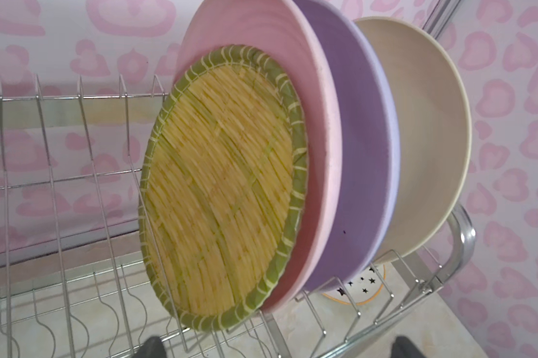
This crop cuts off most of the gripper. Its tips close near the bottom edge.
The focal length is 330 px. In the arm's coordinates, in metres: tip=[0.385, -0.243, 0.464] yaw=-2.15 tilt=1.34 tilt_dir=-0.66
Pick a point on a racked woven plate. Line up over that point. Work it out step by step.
Racked woven plate: pixel (225, 190)
Going straight down, the gripper lands: below the image
Error right in the image ≈ -0.016 m
Error up in the image ≈ 0.112 m
Image right, in the arm's axes = (cos(yaw), sin(yaw)) = (cos(-2.15), sin(-2.15)) = (-0.547, -0.837)
Image up, in the arm's axes = (-sin(yaw), cos(yaw)) = (0.837, -0.547)
Move = error right · image right + error up · image up = -0.016 · (-0.547, -0.837) + 0.112 · (0.837, -0.547) = (0.102, -0.048) m
New position = tip + move = (0.385, -0.243) + (0.102, -0.048) = (0.487, -0.291) m
Distance to move = √(0.102² + (-0.048)²) = 0.113 m
Already lined up (within 0.02 m)? 0.113 ≥ 0.02, so no
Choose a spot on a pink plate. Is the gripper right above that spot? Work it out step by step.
Pink plate: pixel (250, 24)
Going straight down, the gripper lands: below the image
Error right in the image ≈ -0.025 m
Error up in the image ≈ 0.156 m
Image right, in the arm's axes = (cos(yaw), sin(yaw)) = (cos(-2.15), sin(-2.15)) = (-0.547, -0.837)
Image up, in the arm's axes = (-sin(yaw), cos(yaw)) = (0.837, -0.547)
Move = error right · image right + error up · image up = -0.025 · (-0.547, -0.837) + 0.156 · (0.837, -0.547) = (0.144, -0.064) m
New position = tip + move = (0.385, -0.243) + (0.144, -0.064) = (0.529, -0.307) m
Distance to move = √(0.144² + (-0.064)²) = 0.158 m
Lined up (within 0.02 m)? 0.158 ≥ 0.02, so no
